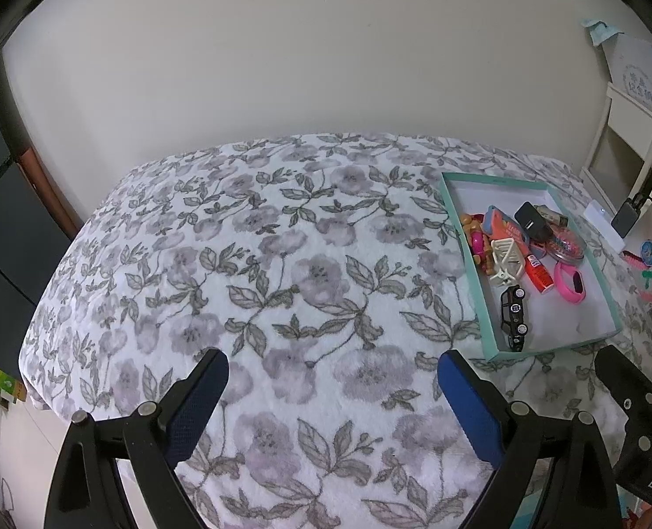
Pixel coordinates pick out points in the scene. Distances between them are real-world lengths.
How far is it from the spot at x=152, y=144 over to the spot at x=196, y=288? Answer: around 60 cm
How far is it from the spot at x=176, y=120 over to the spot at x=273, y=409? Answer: around 72 cm
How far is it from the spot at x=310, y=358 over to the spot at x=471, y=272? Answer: around 20 cm
